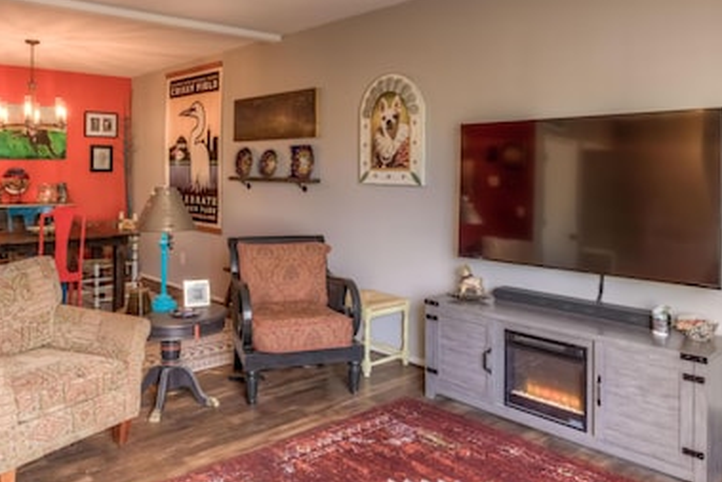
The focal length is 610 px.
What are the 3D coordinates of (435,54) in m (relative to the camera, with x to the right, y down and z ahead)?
(0.52, -1.33, 4.30)

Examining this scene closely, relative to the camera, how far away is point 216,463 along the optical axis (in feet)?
9.94

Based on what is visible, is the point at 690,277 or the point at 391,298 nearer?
the point at 690,277

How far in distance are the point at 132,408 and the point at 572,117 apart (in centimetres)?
285

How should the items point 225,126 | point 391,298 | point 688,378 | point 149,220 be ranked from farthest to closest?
point 225,126, point 391,298, point 149,220, point 688,378

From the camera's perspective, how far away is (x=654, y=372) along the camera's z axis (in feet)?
10.0

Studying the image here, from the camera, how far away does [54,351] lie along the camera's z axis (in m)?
3.16

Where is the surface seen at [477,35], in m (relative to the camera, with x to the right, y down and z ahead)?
(0.77, -1.38, 4.06)

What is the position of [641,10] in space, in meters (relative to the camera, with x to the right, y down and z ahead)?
(1.51, -1.26, 3.34)

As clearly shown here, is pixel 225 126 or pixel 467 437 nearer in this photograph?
pixel 467 437

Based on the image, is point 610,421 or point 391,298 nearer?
point 610,421

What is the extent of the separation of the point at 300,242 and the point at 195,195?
8.52 feet

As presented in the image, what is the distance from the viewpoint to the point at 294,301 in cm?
438

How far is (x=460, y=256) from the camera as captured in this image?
4.22 meters

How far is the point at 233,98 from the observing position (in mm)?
6041

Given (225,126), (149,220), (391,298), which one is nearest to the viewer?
(149,220)

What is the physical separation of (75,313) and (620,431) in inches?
112

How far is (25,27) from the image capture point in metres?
4.86

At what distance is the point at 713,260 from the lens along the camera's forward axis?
3041 millimetres

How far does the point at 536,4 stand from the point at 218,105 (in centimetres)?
357

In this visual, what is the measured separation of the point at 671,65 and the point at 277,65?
11.1 feet

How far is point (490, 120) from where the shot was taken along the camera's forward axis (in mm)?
4036

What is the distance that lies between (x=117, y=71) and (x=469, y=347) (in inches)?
223
